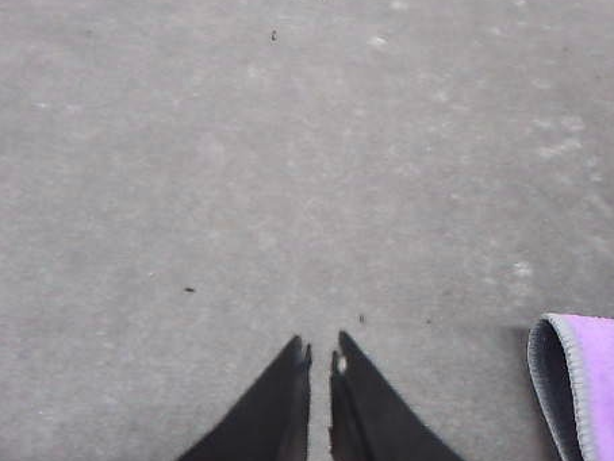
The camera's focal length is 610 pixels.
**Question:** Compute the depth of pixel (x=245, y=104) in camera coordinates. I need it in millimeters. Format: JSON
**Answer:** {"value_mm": 376}

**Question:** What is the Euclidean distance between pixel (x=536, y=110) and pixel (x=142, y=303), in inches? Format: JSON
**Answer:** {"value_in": 11.4}

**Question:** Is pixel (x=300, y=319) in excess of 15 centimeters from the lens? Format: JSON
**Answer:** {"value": true}

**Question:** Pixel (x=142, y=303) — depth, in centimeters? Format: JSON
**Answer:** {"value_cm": 25.4}

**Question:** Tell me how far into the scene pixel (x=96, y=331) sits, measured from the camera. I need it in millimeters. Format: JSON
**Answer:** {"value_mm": 243}

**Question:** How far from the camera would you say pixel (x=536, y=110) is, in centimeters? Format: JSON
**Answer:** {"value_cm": 40.5}

